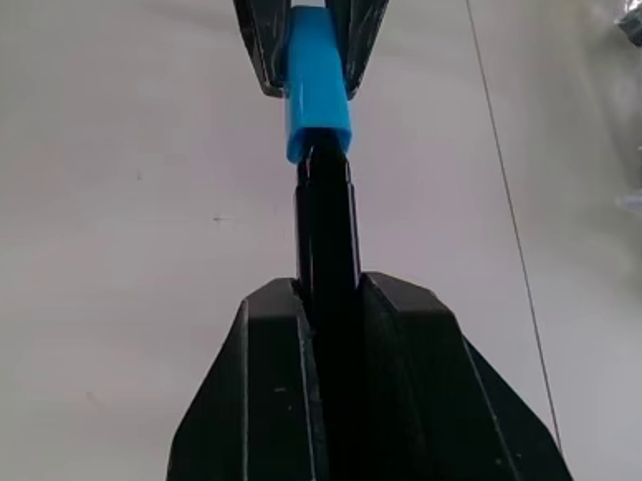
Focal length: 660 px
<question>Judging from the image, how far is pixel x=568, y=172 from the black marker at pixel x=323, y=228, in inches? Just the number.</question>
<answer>12</answer>
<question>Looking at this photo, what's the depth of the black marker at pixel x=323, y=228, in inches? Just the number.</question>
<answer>4</answer>
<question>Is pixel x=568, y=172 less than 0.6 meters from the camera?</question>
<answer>Yes.</answer>
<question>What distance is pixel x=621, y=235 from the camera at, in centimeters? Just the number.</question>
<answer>36</answer>
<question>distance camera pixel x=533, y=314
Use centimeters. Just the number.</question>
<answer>31</answer>
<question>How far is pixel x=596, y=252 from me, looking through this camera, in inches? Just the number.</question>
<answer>14</answer>
